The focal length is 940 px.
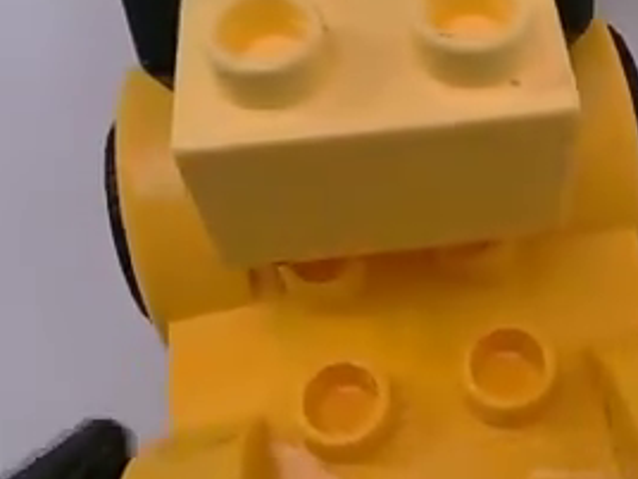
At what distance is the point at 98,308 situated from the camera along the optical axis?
0.13 m

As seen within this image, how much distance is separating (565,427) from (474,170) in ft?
0.08

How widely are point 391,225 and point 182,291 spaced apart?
0.079 feet

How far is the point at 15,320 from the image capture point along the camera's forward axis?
0.13m

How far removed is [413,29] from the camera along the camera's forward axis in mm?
75

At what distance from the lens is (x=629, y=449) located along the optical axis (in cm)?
7.3

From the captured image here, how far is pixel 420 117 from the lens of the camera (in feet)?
0.24

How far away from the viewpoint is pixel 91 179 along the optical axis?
0.473 feet

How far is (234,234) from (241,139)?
0.01 meters

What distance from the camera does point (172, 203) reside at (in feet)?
0.31

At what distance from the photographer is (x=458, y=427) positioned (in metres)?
0.08

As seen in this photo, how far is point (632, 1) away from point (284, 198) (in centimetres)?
9.1

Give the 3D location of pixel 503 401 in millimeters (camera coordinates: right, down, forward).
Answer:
(16, 14, 79)

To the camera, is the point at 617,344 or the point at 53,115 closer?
the point at 617,344

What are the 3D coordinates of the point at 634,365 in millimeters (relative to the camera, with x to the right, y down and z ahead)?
(26, 10, 75)

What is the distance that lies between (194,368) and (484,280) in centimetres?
2.8

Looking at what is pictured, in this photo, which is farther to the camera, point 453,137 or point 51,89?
point 51,89

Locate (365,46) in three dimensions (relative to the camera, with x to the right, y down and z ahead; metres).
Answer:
(0.004, -0.016, 0.077)

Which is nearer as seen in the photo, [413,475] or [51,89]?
[413,475]

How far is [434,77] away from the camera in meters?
0.07

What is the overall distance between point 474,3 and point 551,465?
0.04 metres
